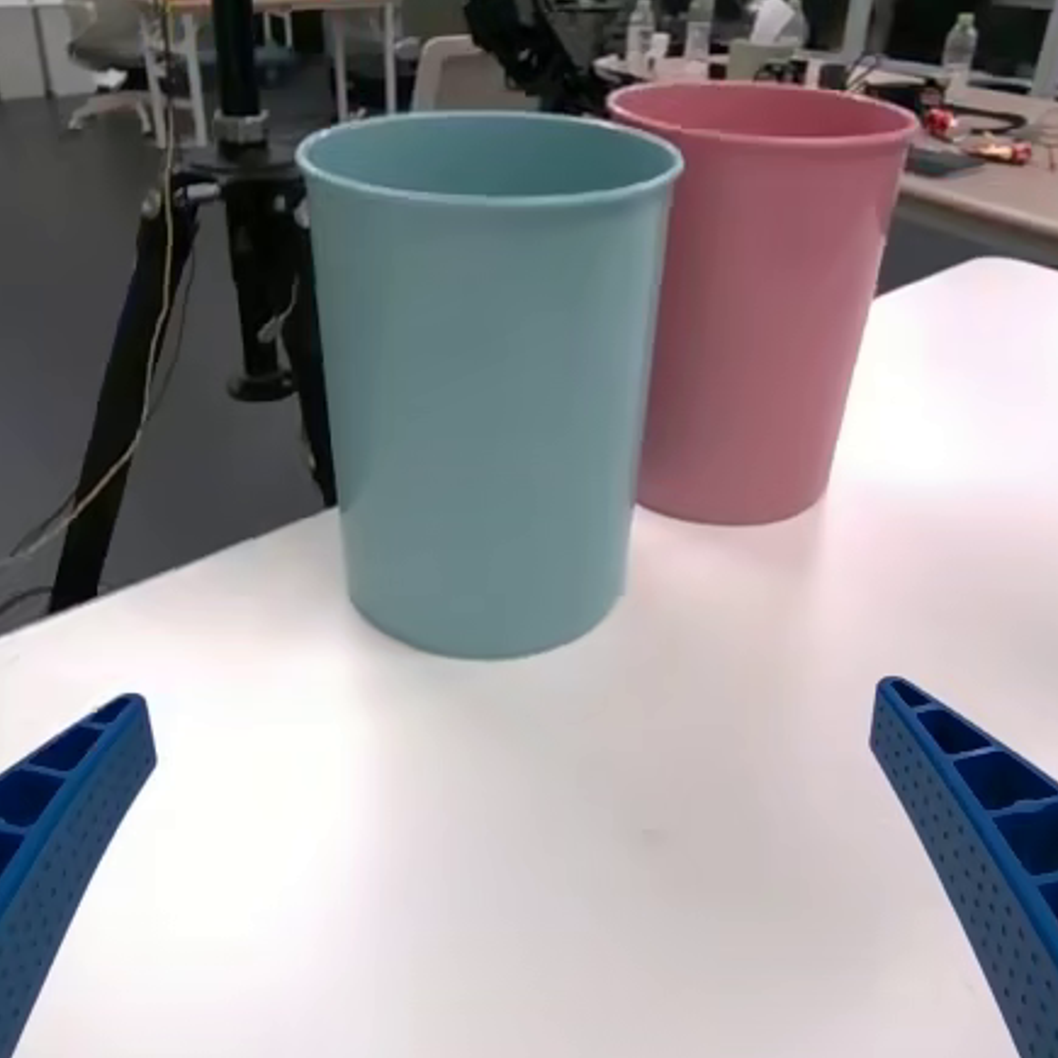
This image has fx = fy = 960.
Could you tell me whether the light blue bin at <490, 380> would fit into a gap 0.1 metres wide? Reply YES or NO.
NO

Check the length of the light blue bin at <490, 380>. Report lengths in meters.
0.268

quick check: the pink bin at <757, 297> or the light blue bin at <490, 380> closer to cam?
light blue bin

